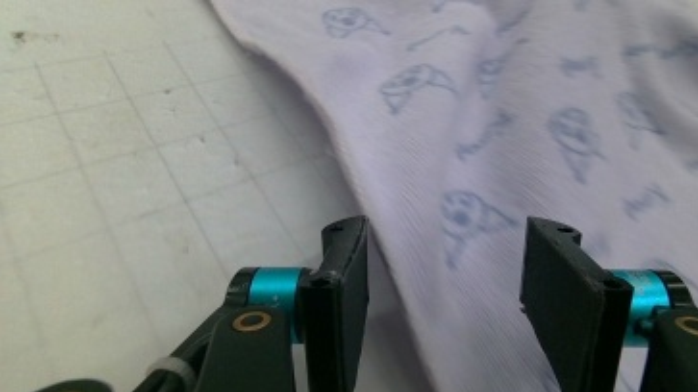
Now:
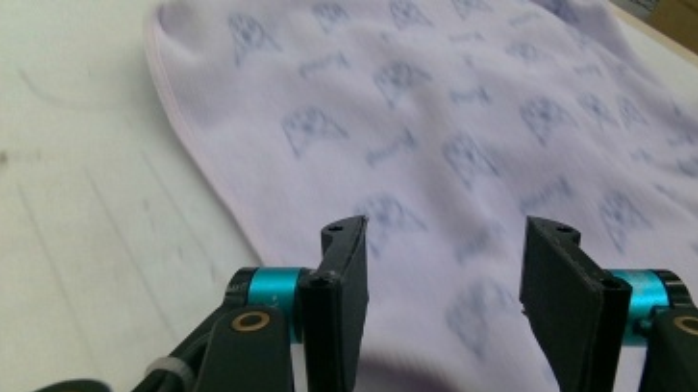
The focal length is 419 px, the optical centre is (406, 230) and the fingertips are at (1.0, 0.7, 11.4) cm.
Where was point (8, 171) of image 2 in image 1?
[25, 47]
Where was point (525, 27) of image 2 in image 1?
out of view
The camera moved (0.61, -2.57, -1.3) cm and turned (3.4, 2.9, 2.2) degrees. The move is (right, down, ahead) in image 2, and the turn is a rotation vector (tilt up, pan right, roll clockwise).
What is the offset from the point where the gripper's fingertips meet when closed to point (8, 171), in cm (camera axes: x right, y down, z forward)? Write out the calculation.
Same point in image 1: (25, 47)
Lens distortion: small
Corrected for the turn = (25, 47) rotated by (-3.4, -2.9, -2.2) degrees = (-13, 83)
Parallax in y = 83 − 171 = -88 px
Pixels from centre = 83 − 230 = -147 px
Depth = (focal length × move down − pixels from centre × move ahead) / parallax = (419 × (-2.57) − (-147) × (-1.3)) / (-88) = (-1076.83 − 191.1) / (-88) = -1267.93 / (-88) = 14.4 cm
Right of the camera = (x − centre x) × depth / focal length = (8 − 406) × 14.4 / 419 = -13.7 cm
Down from the camera = (y − centre y) × depth / focal length = (171 − 230) × 14.4 / 419 = -2.0 cm
Offset = (right, down, depth) − fingertips = (-13.7, -2.0, 14.4) − (1.0, 0.7, 11.4) = (-14.7, -2.7, 3.0) cm
Between the fingers? no
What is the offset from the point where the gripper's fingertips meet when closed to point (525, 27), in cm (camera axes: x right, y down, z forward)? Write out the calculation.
Same point in image 1: out of view, so can't triangulate
Depth by eye ≈ 29.7 cm
Right of the camera ≈ 8.6 cm
Down from the camera ≈ -14.5 cm
Offset = (right, down, depth) − fingertips = (8.6, -14.5, 29.7) − (1.0, 0.7, 11.4) = (7.6, -15.2, 18.3) cm
Between the fingers? no
